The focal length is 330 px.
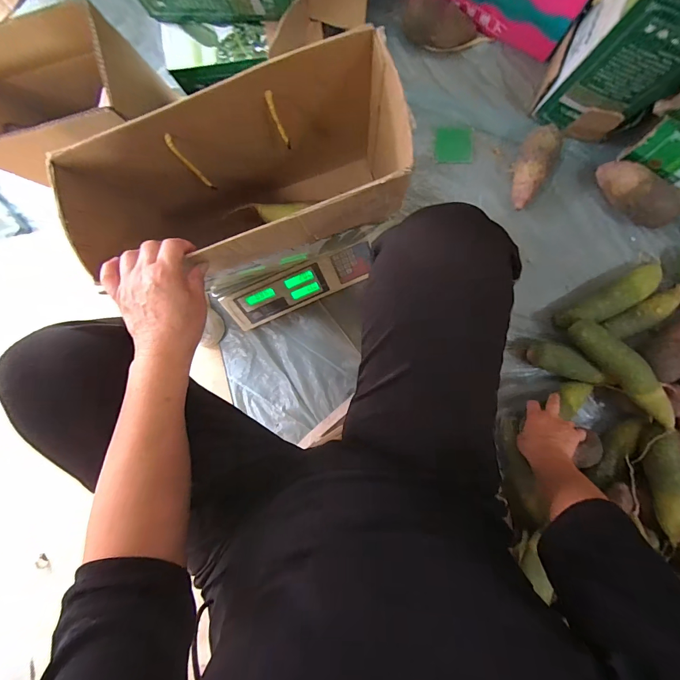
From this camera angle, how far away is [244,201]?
0.552 metres

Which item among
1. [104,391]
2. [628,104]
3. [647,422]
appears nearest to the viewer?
[104,391]

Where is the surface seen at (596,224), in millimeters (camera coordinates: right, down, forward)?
(502, -227, 652)

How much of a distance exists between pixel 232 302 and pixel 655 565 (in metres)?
0.654

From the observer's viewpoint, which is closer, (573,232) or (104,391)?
(104,391)

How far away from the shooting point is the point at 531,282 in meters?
0.686

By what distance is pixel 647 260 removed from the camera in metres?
0.658

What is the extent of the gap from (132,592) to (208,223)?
1.548ft

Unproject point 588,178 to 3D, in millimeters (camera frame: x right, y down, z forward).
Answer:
(489, -317, 654)

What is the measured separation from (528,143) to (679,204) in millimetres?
270

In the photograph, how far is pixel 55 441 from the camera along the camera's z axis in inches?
12.55

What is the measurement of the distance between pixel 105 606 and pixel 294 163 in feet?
1.874

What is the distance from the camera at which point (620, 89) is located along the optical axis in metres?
0.510

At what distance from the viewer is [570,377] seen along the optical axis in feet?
2.066

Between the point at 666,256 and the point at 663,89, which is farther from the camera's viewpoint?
the point at 666,256

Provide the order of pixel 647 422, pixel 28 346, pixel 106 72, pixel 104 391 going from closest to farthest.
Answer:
pixel 28 346, pixel 104 391, pixel 106 72, pixel 647 422

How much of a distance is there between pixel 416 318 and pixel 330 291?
14.32 inches

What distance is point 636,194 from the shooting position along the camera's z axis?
580mm

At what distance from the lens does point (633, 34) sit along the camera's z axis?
430 millimetres

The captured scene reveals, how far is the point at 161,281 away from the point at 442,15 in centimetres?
69.1

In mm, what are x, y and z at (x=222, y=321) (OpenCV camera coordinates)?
(-252, -40, 711)

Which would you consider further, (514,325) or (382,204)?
(514,325)

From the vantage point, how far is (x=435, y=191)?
67.8 cm
